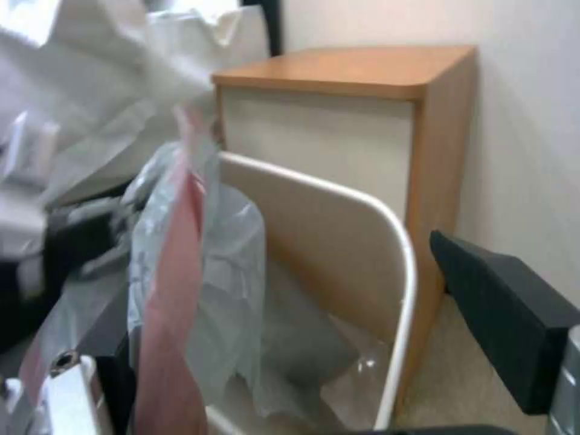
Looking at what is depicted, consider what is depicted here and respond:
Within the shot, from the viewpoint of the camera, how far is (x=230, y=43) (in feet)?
2.117

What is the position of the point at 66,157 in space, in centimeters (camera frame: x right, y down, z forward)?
(-31.5, -6.3, 40.8)

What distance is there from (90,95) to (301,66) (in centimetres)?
32.9

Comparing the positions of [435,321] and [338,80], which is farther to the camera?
[435,321]

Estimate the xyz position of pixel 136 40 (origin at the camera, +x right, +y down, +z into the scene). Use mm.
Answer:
(-210, -180, 396)

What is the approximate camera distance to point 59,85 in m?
0.391

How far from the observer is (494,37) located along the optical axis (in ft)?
1.760

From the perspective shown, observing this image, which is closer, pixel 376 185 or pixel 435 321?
pixel 376 185

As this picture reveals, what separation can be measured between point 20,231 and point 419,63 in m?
0.473

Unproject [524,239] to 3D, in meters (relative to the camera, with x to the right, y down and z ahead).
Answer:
(0.493, 0.036, 0.610)

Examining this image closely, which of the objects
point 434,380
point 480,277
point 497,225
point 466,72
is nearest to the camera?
point 480,277

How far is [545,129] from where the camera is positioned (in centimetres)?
53.2

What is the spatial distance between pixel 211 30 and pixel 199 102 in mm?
117

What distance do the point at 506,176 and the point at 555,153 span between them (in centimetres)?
8.0

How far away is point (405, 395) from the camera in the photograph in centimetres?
54.7

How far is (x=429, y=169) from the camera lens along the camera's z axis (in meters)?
0.404

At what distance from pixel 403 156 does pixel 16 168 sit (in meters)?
0.378

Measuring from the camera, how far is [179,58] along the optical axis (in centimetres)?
56.7

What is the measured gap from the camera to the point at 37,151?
211 mm

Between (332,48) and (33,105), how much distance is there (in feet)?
1.959

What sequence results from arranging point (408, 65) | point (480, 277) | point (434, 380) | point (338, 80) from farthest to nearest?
point (434, 380) → point (408, 65) → point (338, 80) → point (480, 277)

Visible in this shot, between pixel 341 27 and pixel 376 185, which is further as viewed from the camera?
pixel 341 27

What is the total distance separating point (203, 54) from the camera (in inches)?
24.05
